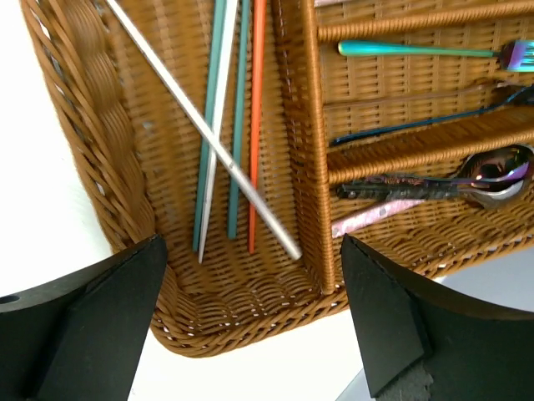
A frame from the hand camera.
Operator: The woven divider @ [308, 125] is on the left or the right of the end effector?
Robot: right
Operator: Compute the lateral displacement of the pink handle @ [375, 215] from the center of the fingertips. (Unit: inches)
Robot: 3.9 right
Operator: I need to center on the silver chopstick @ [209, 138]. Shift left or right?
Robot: left
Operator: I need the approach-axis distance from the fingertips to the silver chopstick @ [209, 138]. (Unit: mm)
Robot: 96
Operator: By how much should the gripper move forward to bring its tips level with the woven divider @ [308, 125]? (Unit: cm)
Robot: 8.4
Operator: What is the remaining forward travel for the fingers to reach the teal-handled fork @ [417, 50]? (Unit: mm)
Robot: 167
